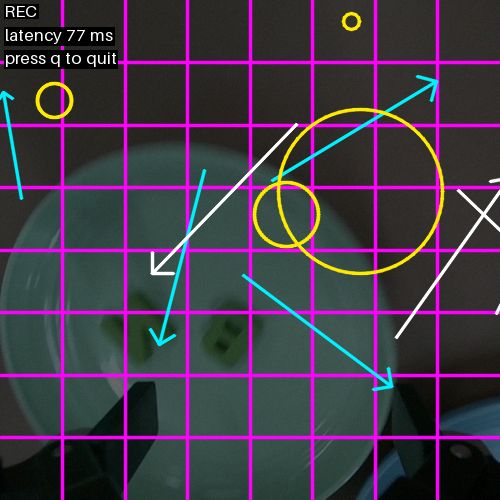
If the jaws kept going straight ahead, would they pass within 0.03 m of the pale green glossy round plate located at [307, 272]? No.
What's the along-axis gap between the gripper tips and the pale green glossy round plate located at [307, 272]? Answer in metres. Estimated 0.038 m.
